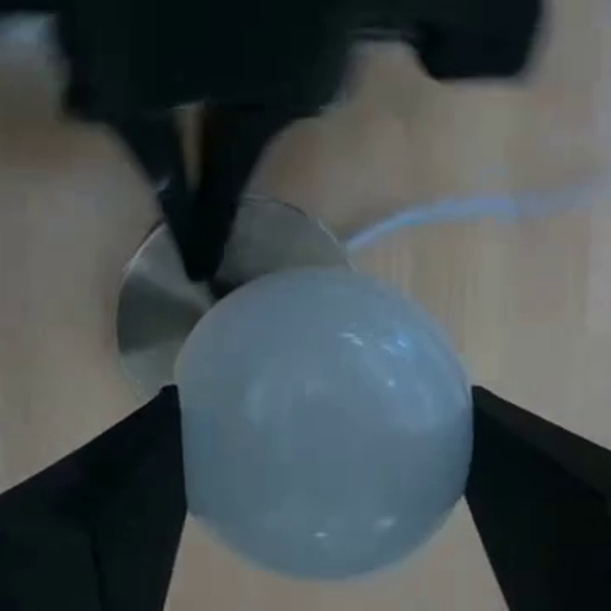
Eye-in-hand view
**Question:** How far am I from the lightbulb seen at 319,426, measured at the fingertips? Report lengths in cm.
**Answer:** 2.0 cm

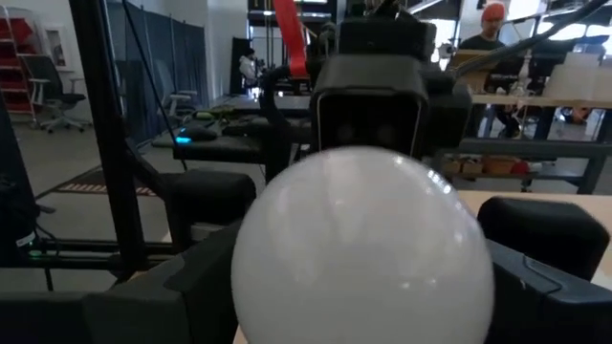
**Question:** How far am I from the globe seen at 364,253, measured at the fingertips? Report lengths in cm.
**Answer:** 4.7 cm

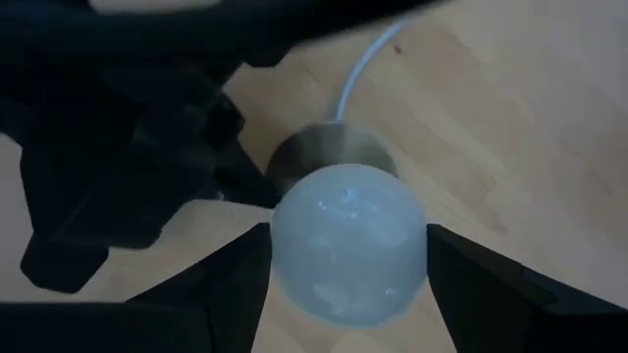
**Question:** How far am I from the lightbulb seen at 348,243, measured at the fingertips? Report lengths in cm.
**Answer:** 0.6 cm

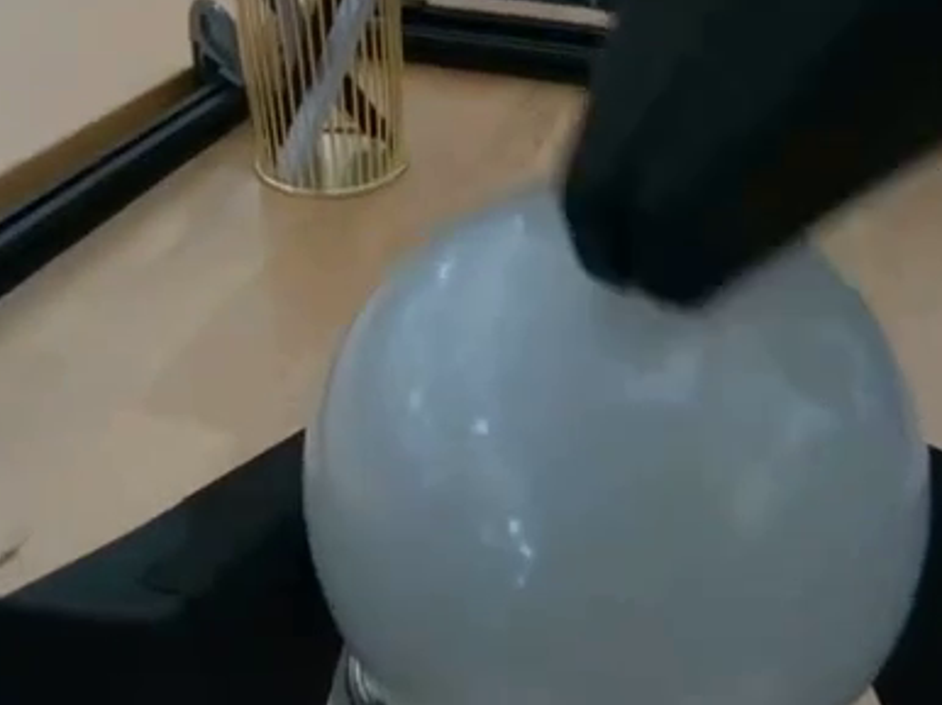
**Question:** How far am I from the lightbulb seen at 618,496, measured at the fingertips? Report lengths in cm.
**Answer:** 4.9 cm

